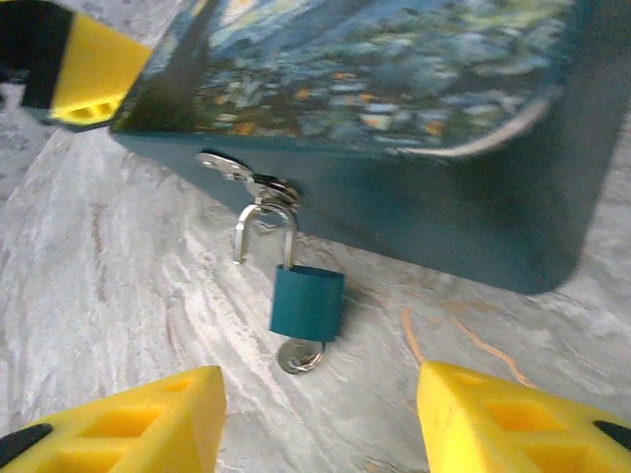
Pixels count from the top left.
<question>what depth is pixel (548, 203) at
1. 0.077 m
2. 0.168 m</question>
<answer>1. 0.077 m</answer>
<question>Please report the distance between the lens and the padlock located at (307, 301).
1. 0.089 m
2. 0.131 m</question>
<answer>2. 0.131 m</answer>
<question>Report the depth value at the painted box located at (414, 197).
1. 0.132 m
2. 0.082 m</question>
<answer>2. 0.082 m</answer>
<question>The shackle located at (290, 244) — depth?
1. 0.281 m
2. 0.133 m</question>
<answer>2. 0.133 m</answer>
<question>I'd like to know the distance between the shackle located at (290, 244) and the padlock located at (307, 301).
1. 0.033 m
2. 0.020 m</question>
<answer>2. 0.020 m</answer>
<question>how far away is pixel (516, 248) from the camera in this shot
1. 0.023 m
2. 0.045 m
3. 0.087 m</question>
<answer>3. 0.087 m</answer>
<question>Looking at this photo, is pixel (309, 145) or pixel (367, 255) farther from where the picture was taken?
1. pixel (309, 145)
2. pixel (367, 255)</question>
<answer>2. pixel (367, 255)</answer>
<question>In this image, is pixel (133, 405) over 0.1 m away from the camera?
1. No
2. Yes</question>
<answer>1. No</answer>
